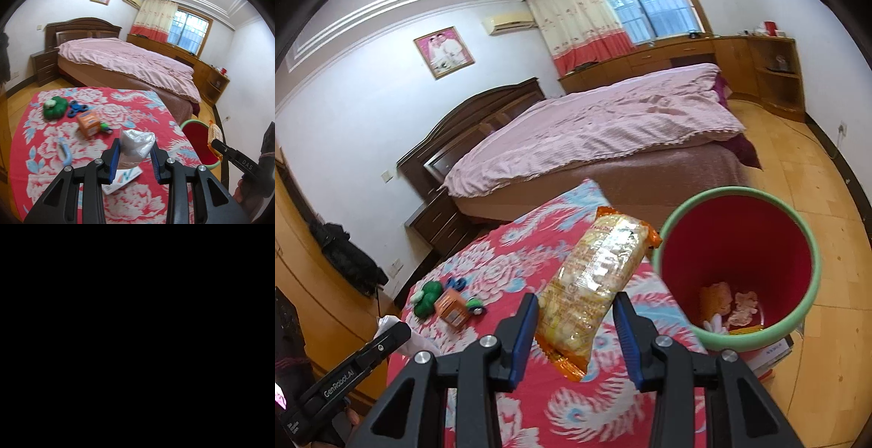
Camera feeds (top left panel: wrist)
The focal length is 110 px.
<question>Depth reading at the table located at column 146, row 110?</question>
<answer>15.1 inches</answer>
<question>Please identify which of the card located at column 124, row 179 and the orange box located at column 88, row 123 is nearest the camera.</question>
<answer>The card</answer>
<question>The blue clip located at column 66, row 153 vs the crumpled plastic bag located at column 137, row 141: is the first one nearer the camera? Yes or no?</question>
<answer>No</answer>
<question>Which one is less deep in the scene, the surface at column 65, row 61 or the surface at column 187, row 38?</question>
<answer>The surface at column 65, row 61</answer>
<question>How far off is the surface at column 142, row 151 from whoever took this picture?</question>
<answer>3.7 inches</answer>
<question>how far apart the crumpled plastic bag located at column 137, row 141 and the card located at column 124, row 179</question>
<answer>5.0 inches</answer>
